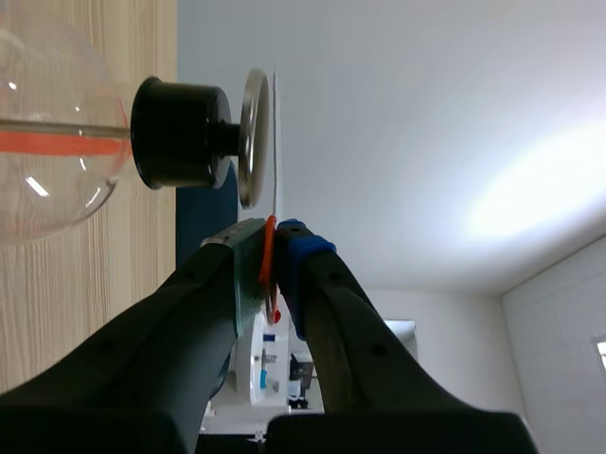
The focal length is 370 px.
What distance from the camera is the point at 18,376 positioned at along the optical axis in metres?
0.229

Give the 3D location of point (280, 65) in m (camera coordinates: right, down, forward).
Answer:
(-0.086, -0.492, 1.139)

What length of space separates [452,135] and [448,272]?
1.346 meters

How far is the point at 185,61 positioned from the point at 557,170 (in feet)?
4.908

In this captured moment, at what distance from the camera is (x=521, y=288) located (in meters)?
2.598

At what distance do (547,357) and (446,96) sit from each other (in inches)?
77.19

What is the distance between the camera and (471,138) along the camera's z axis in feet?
4.574

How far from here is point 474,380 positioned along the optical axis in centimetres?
254.5

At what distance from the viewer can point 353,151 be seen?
1489 millimetres

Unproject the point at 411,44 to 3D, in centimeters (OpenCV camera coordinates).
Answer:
(29.8, -52.3, 106.6)

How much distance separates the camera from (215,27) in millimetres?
1028

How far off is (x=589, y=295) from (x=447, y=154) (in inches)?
51.88

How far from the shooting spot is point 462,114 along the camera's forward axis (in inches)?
50.86

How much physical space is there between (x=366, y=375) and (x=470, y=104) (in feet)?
4.521

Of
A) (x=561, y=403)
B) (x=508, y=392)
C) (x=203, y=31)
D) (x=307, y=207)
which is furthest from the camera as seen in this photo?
(x=508, y=392)

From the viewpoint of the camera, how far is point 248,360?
2.213 m

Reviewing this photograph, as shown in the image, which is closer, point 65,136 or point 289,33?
point 65,136

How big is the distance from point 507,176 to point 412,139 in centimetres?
49.9

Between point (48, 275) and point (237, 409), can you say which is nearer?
point (48, 275)

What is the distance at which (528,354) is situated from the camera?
2.464 metres

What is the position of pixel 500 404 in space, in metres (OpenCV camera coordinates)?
(1.299, 1.219, 2.479)

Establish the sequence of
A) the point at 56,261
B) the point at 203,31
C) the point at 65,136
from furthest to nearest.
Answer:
the point at 203,31, the point at 56,261, the point at 65,136

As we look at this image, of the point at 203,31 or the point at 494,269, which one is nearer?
the point at 203,31
